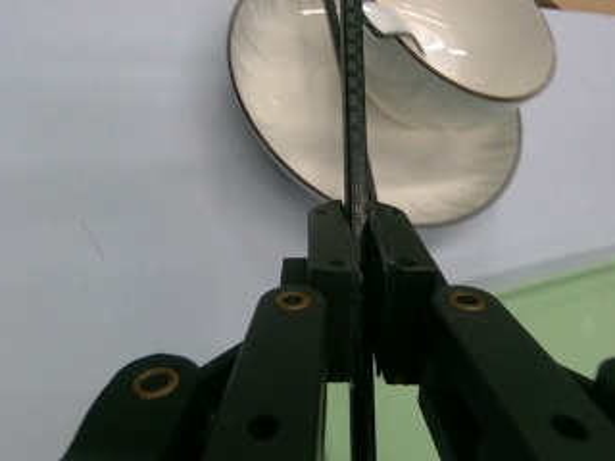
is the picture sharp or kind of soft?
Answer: it's a bit soft and grainy, though the main shapes are still clear.
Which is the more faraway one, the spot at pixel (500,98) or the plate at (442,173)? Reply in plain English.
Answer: My answer is the plate at (442,173).
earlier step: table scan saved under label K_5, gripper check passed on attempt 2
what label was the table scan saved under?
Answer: the table scan was saved under label K_5.
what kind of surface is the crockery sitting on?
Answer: a plain white surface
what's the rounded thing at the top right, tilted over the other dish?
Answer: a cream bowl with a dark rim
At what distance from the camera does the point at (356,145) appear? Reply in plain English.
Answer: Close to 97 mm.
